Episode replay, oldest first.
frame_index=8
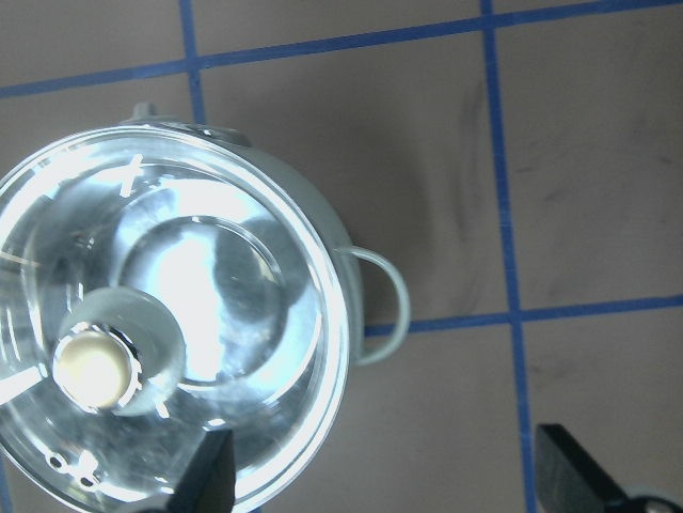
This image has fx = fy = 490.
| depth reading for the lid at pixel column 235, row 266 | 38 cm. |
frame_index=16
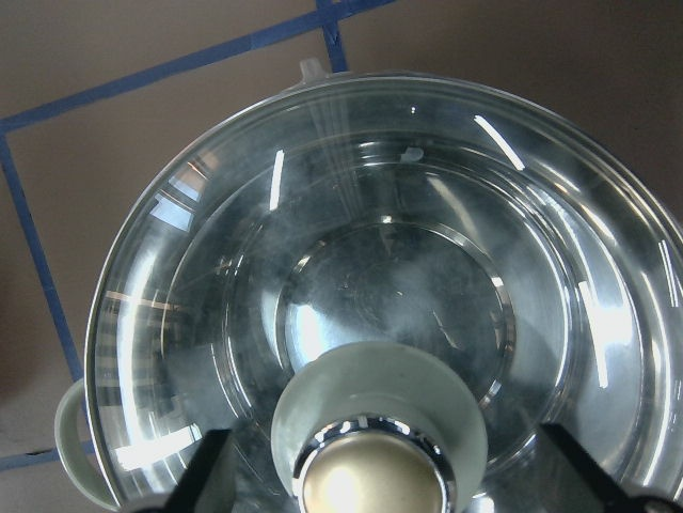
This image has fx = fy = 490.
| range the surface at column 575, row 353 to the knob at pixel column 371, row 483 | 17 cm. |
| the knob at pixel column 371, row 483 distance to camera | 13 cm. |
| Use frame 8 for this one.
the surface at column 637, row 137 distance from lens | 39 cm. |
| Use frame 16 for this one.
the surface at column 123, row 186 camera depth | 34 cm. |
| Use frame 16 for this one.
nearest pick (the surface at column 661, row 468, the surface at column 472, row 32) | The surface at column 661, row 468. |
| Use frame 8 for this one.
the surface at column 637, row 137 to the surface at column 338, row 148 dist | 24 cm. |
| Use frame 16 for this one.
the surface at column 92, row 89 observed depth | 33 cm. |
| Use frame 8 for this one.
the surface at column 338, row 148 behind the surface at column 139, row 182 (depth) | 7 cm. |
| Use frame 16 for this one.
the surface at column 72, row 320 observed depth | 35 cm. |
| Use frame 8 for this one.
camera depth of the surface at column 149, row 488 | 32 cm. |
